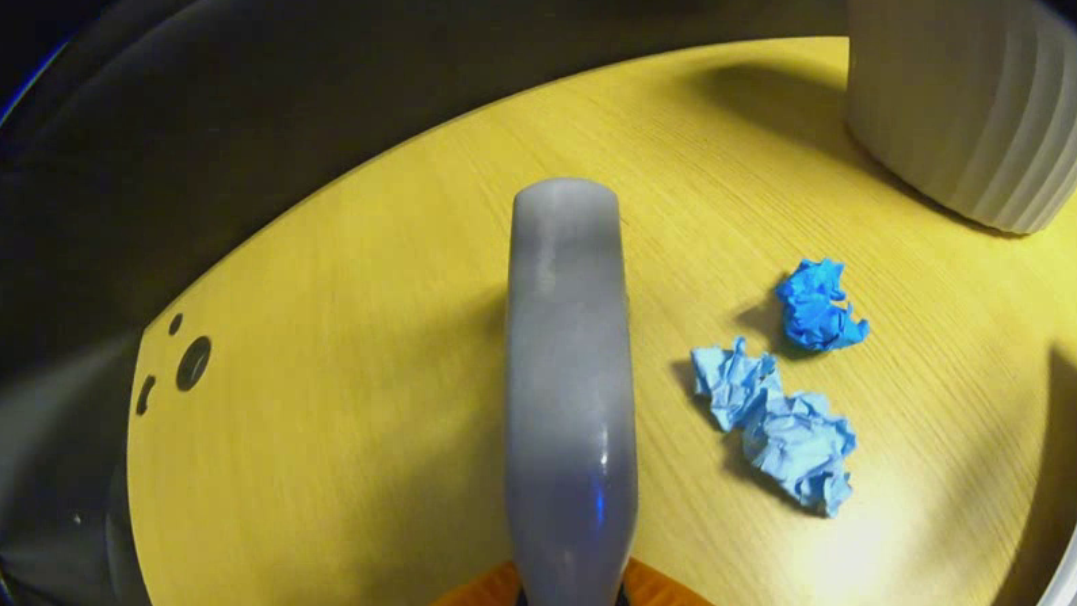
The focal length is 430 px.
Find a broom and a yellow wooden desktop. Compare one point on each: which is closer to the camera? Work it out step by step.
Broom: pixel (568, 411), depth ~ 10.5 cm
Yellow wooden desktop: pixel (361, 438), depth ~ 18.6 cm
Compare the depths: 10.5 < 18.6
Answer: broom
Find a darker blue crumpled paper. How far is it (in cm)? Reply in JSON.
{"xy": [821, 305], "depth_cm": 16.7}
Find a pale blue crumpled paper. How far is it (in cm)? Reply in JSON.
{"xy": [780, 427], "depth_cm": 15.0}
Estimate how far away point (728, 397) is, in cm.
16.4
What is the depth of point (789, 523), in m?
0.141
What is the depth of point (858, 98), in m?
0.196
